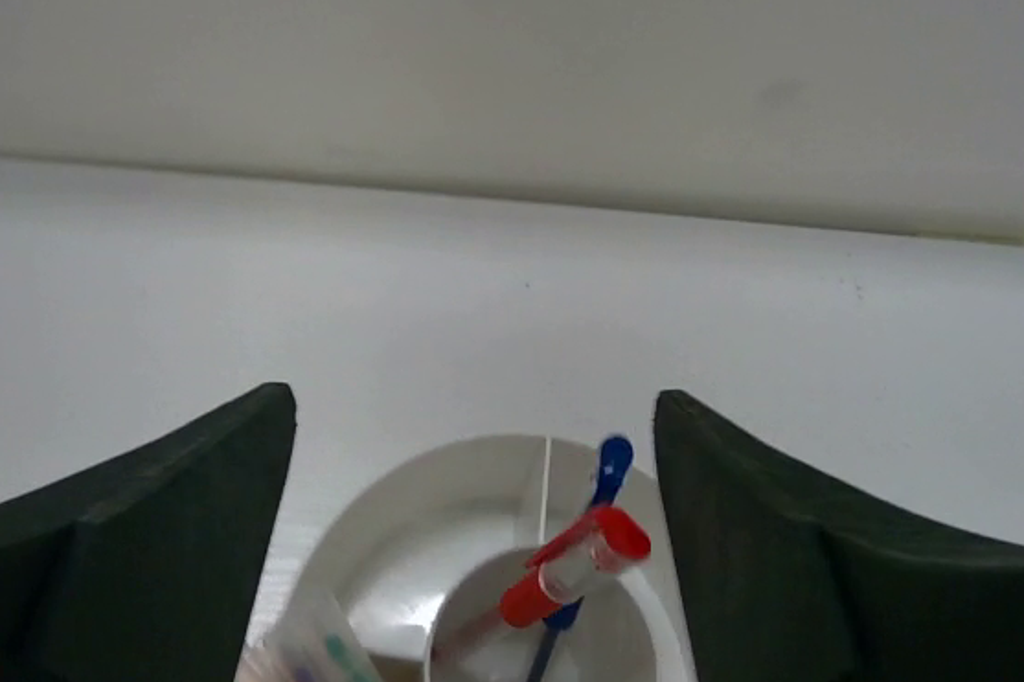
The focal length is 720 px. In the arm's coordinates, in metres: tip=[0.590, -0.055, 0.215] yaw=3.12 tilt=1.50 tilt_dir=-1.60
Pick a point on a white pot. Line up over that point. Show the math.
White pot: at (398, 515)
Going straight down, the gripper lands at: (434, 570)
Gap right in the picture ≈ -0.013 m
Gap up in the picture ≈ 0.011 m
Picture right, in the arm's axes = (cos(yaw), sin(yaw)) = (cos(3.12), sin(3.12)) = (-1.000, 0.022)
Picture up, in the arm's axes = (-sin(yaw), cos(yaw)) = (-0.022, -1.000)
Move = gap right · picture right + gap up · picture up = -0.013 · (-1.000, 0.022) + 0.011 · (-0.022, -1.000) = (0.013, -0.011) m
Target = tip + move = (0.590, -0.055) + (0.013, -0.011) = (0.603, -0.066) m
Distance to move = √(0.013² + (-0.011)²) = 0.017 m
Lined up before the move (within 0.02 m)? 0.017 < 0.02, so yes
